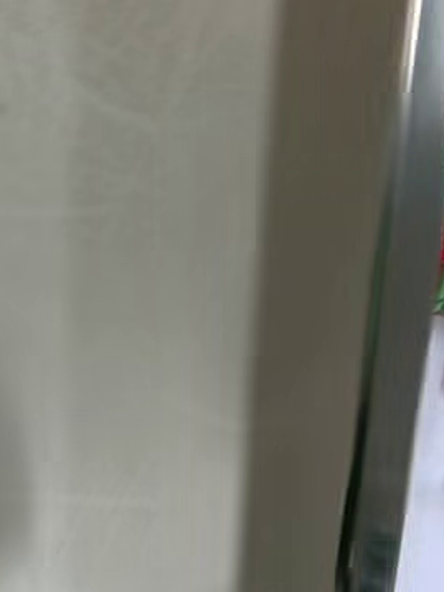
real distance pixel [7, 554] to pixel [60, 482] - 17 mm
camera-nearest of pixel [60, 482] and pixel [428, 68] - Pixel [428, 68]
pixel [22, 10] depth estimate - 105 mm
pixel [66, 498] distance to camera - 118 mm
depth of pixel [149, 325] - 119 mm
